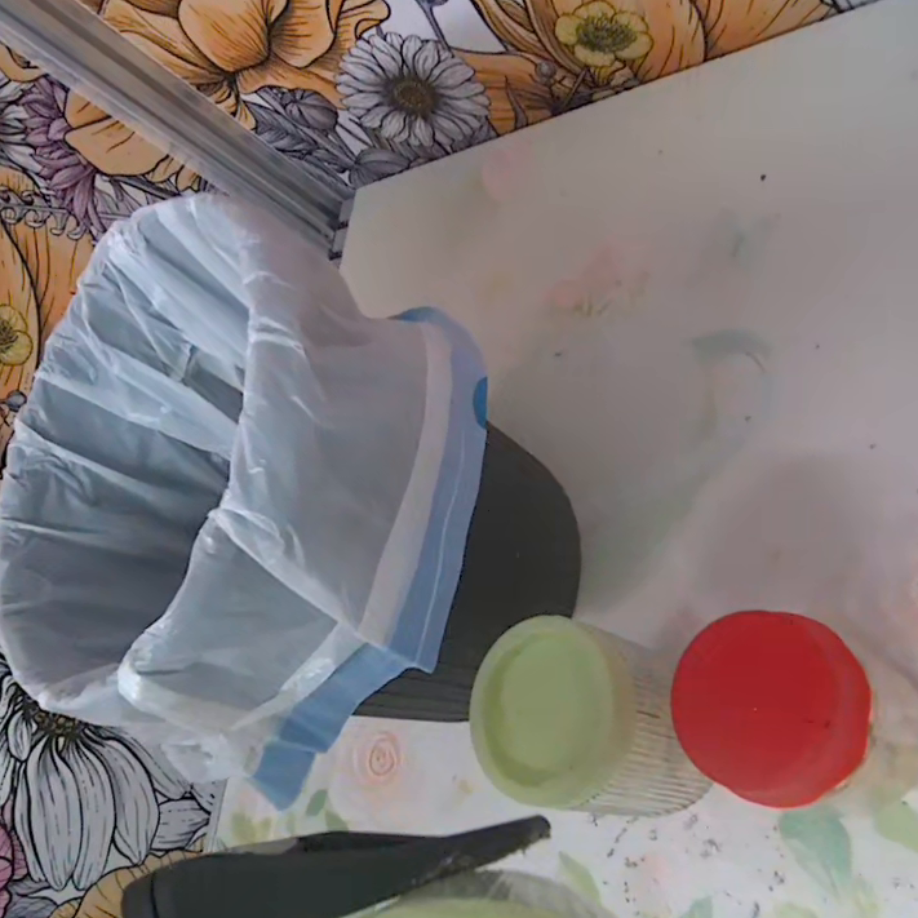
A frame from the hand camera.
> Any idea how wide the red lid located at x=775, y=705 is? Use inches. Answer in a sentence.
Side to side, the width of the red lid located at x=775, y=705 is about 2.9 inches.
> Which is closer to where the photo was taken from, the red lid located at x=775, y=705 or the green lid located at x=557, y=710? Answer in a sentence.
Of the green lid located at x=557, y=710 and the red lid located at x=775, y=705, the one nearer the lens is the red lid.
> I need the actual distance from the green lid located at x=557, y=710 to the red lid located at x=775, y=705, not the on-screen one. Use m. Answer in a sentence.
The real-world distance between the green lid located at x=557, y=710 and the red lid located at x=775, y=705 is approximately 0.096 metres.
